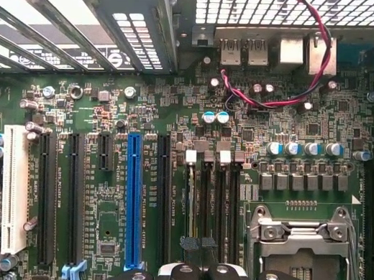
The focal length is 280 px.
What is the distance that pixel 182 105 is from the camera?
202 mm

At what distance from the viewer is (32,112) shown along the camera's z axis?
0.201m

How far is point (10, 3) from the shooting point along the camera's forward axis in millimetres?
104

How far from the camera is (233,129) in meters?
0.201

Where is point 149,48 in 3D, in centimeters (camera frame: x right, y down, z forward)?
(-1.9, -4.8, 14.7)

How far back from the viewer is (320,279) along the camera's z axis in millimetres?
196

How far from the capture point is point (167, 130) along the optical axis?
0.201 m

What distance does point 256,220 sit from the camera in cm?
19.8

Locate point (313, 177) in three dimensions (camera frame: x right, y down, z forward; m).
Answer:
(0.087, 0.025, 0.195)

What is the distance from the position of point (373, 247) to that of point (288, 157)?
8.6cm

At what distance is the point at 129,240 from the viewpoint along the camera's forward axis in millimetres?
192

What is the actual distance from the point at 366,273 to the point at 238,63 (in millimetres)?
171

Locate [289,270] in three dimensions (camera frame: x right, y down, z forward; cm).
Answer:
(7.1, 9.0, 19.6)

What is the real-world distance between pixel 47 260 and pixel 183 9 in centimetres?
18.2

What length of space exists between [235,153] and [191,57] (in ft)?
0.245

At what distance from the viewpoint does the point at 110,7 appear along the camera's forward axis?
0.100 metres

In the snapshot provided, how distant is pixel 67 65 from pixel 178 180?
0.358ft

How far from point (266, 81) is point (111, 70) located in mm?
109
